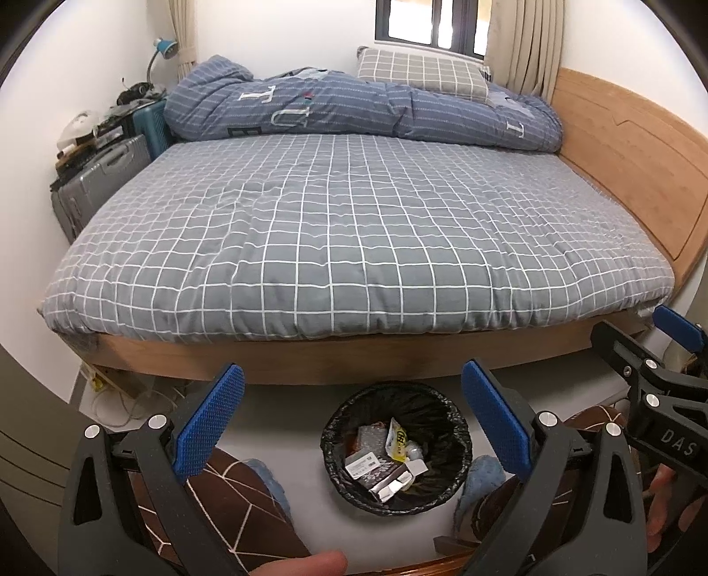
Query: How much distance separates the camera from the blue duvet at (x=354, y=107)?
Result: About 849 millimetres from the camera.
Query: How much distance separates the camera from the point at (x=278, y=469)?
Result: About 613 millimetres from the camera.
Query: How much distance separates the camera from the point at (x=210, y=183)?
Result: About 599 millimetres from the camera.
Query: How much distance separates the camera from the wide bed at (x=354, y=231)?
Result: About 454 millimetres from the camera.
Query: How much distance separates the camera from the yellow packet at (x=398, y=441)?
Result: About 611 millimetres from the camera.
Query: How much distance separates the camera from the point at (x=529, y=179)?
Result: About 767 millimetres from the camera.
